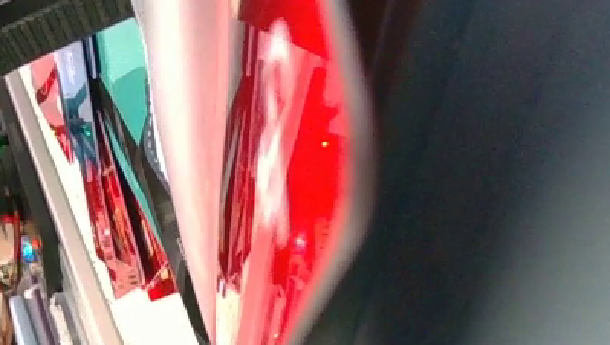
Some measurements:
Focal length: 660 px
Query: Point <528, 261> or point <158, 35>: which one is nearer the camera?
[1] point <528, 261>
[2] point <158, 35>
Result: 1
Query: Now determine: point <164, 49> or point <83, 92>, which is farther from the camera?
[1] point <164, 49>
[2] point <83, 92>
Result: 2
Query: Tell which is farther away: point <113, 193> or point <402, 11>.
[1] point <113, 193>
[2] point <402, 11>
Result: 1
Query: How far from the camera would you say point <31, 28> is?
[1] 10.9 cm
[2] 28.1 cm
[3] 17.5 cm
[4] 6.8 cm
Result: 1
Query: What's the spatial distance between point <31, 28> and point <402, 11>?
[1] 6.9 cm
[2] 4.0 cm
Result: 1
